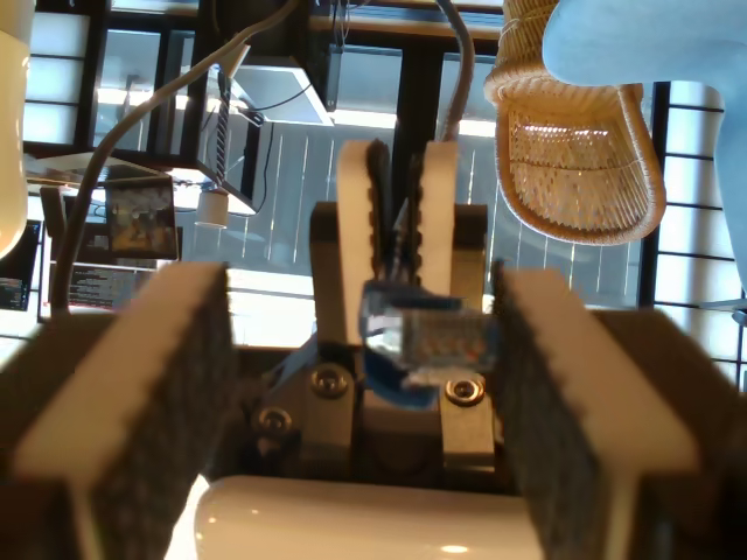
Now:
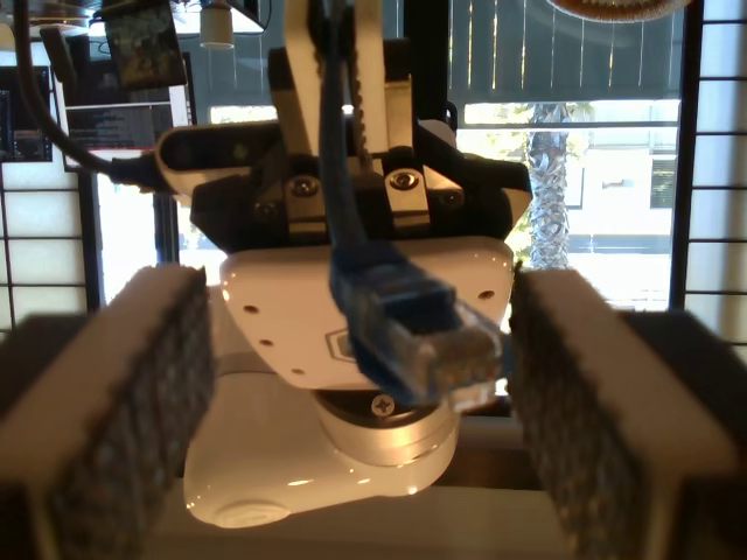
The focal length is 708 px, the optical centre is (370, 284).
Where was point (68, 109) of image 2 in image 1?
[52, 263]
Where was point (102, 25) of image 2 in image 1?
[102, 192]
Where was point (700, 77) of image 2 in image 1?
[655, 301]
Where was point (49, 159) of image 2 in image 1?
[24, 308]
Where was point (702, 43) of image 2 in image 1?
[656, 270]
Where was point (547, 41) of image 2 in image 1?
[515, 247]
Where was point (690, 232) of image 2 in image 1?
hidden
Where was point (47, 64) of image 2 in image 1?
[40, 219]
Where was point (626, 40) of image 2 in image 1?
[586, 256]
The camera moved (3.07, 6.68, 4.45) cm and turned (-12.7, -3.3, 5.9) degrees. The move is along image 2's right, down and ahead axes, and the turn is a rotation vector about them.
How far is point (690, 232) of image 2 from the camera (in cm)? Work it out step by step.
Match in image 1: hidden, so can't triangulate
Estimated depth ≈ 212.6 cm
